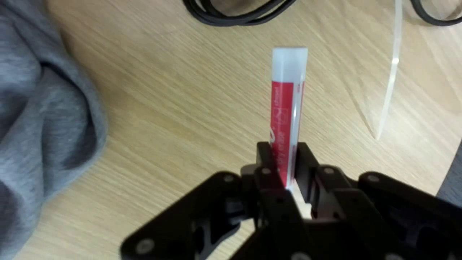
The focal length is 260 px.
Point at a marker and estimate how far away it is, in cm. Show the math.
Location: (287, 97)
Opposite edges: (270, 115), (299, 117)
Span in the image = √((299 - 270)² + (117 - 115)²) = 29 px
True span ≈ 1.6 cm
Distance from the camera = focal length · true span / span in the image = 260 · 1.6 / 29 = 14.3 cm
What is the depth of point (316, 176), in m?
0.129
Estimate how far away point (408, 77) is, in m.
0.289
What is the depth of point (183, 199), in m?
0.105
